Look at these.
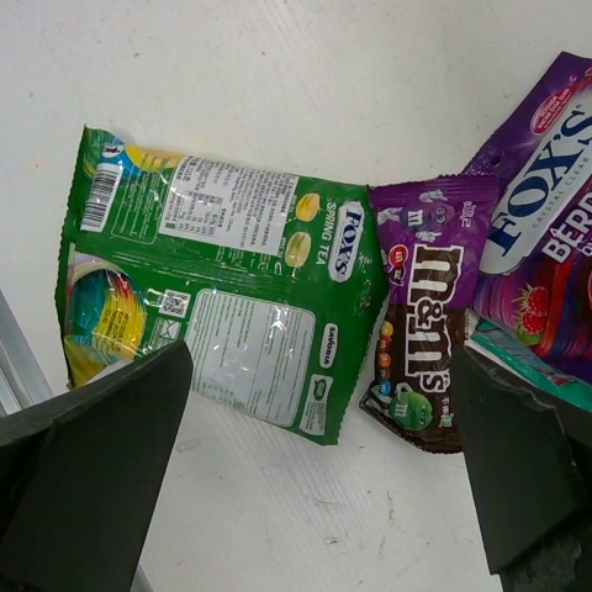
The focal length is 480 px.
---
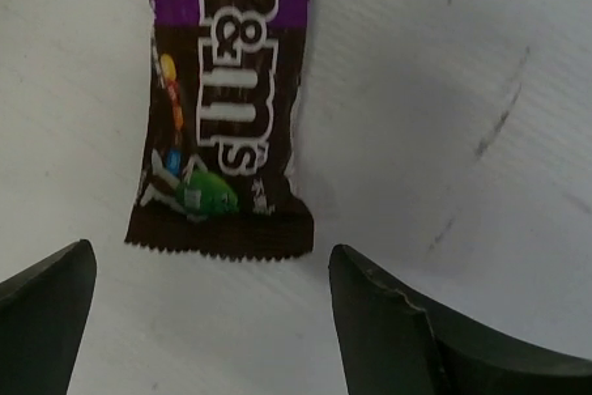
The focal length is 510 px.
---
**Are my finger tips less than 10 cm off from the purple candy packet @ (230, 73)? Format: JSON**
{"value": true}

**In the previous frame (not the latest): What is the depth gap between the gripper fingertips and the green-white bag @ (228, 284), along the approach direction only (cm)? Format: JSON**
{"value_cm": 6.9}

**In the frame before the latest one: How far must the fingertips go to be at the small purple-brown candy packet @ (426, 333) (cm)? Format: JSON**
{"value_cm": 8.9}

